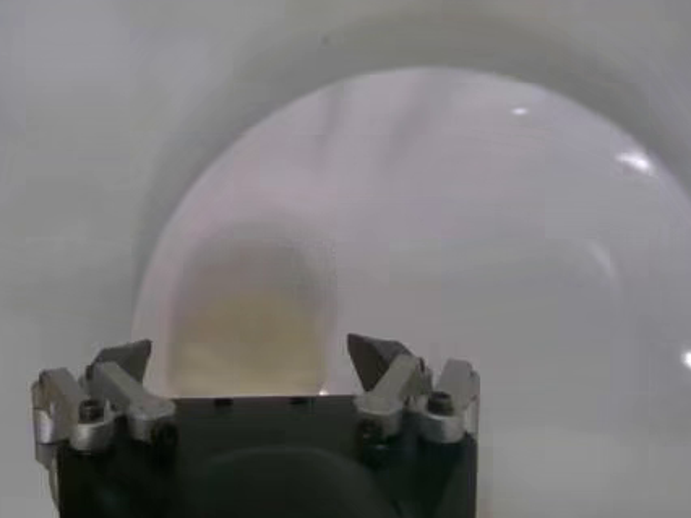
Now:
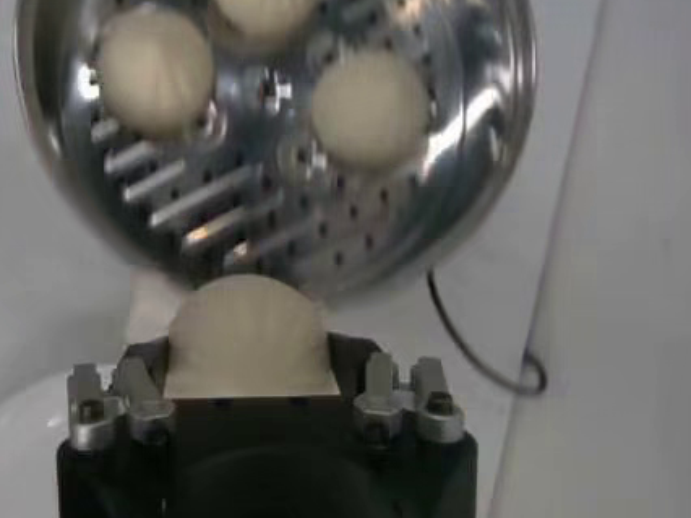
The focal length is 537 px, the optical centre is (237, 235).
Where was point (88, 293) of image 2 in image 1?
[280, 8]
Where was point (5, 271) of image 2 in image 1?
[148, 6]
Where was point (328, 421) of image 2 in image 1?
on the gripper
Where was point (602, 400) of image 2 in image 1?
out of view
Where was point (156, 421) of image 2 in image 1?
on the gripper
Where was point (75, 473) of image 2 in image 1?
on the gripper
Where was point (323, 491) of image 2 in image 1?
on the gripper
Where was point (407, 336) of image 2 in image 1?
out of view
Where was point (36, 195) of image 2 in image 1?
out of view
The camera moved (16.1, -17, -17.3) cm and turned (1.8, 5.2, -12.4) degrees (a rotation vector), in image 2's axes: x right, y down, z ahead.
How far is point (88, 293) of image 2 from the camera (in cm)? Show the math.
Same point in image 1: (280, 8)
Lens distortion: small
Corrected for the turn = (280, 8) rotated by (-1.8, -5.2, 12.4) degrees = (276, 38)
Shift in y = 38 - 293 = -255 px
Pixels from centre = 38 - 235 = -197 px
Depth = (focal length * move down - pixels from centre * move ahead) / shift = (537 * (-17) - (-197) * (-17.3)) / (-255) = (-9129 - 3408.1) / (-255) = -12537.1 / (-255) = 49.2 cm
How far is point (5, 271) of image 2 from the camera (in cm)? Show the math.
Same point in image 1: (148, 6)
Lens distortion: small
Corrected for the turn = (148, 6) rotated by (-1.8, -5.2, 12.4) degrees = (149, 3)
Shift in y = 3 - 271 = -268 px
Pixels from centre = 3 - 235 = -232 px
Depth = (focal length * move down - pixels from centre * move ahead) / shift = (537 * (-17) - (-232) * (-17.3)) / (-268) = (-9129 - 4013.6) / (-268) = -13142.6 / (-268) = 49.0 cm
